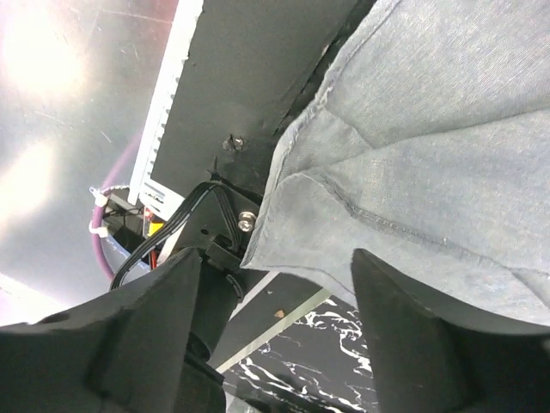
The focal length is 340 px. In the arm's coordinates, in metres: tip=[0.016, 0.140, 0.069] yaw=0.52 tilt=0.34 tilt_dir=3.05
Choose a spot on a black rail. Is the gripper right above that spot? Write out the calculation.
Black rail: pixel (250, 77)
Where the gripper would land: (303, 181)
Gap right in the picture: about -0.029 m
Gap up in the picture: about 0.056 m
Picture right, in the arm's axes = (cos(yaw), sin(yaw)) = (cos(0.52), sin(0.52)) = (0.868, 0.497)
Picture up, in the arm's axes = (-sin(yaw), cos(yaw)) = (-0.497, 0.868)
Move = gap right * picture right + gap up * picture up = -0.029 * (0.868, 0.497) + 0.056 * (-0.497, 0.868) = (-0.053, 0.034) m
Goal = tip + move = (0.016, 0.140) + (-0.053, 0.034) = (-0.037, 0.174) m
Distance to move = sqrt((-0.053)^2 + 0.034^2) = 0.063 m
Lined up (within 0.02 m)? 0.063 >= 0.02, so no
